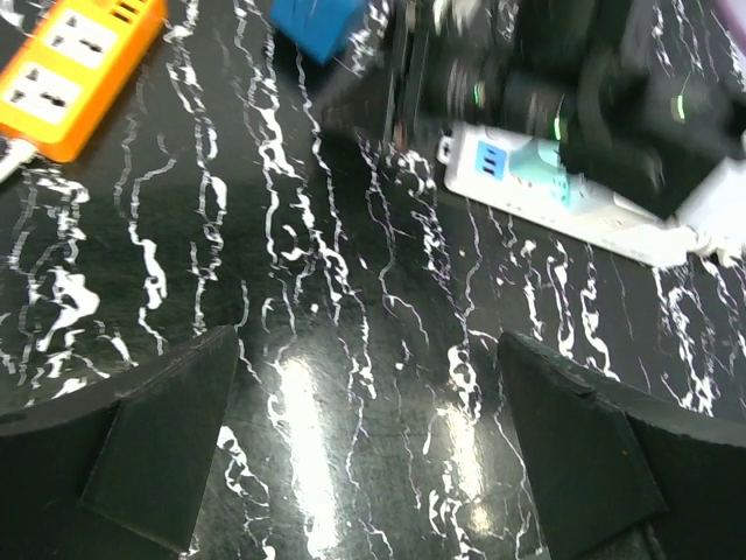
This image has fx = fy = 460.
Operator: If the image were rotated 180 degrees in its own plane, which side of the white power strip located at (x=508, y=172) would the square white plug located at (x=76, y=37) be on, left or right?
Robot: Right
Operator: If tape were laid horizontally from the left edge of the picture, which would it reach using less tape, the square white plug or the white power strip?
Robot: The square white plug
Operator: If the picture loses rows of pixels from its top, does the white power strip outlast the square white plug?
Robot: Yes
